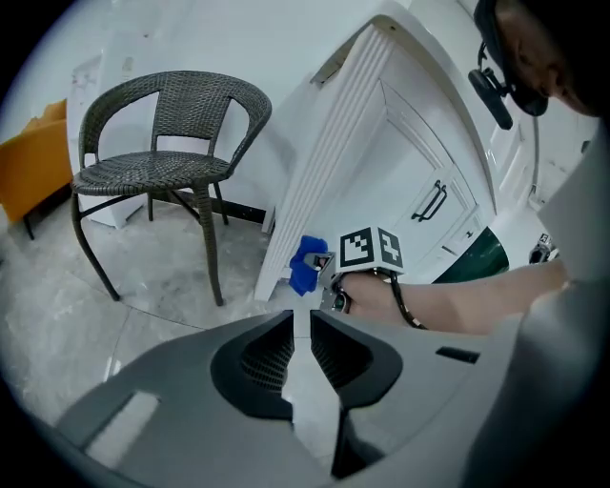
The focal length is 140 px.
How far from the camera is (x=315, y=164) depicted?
0.23 metres

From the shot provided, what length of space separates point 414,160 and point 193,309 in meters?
0.72

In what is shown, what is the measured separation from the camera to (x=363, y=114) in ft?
0.59

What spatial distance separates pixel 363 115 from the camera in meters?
0.18

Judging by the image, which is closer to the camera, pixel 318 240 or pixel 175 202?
pixel 318 240

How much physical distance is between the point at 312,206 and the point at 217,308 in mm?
444

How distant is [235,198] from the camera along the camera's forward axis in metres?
0.75

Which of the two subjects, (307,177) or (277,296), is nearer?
(307,177)

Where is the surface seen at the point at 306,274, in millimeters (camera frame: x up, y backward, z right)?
(-76, -320, 5)

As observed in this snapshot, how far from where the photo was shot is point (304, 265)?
323 mm

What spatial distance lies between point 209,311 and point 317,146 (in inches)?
21.31

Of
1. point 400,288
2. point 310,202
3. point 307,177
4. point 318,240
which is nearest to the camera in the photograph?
point 400,288

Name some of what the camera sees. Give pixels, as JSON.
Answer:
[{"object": "wicker chair", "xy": [168, 132]}]

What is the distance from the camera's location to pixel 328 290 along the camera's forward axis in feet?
0.73

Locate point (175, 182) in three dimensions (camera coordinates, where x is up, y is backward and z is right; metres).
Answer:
(0.098, -0.185, -0.216)

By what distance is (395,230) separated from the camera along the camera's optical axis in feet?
1.19

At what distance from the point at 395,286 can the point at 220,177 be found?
0.37m

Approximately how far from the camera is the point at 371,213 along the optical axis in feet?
1.03
